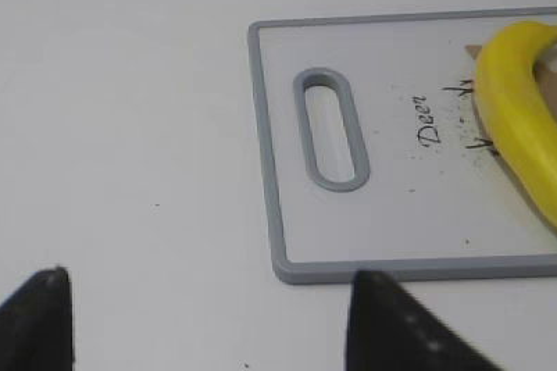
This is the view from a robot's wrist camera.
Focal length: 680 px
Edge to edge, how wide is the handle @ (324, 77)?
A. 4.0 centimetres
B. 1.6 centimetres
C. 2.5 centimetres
A
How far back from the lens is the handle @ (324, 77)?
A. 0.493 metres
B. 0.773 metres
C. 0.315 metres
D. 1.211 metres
A
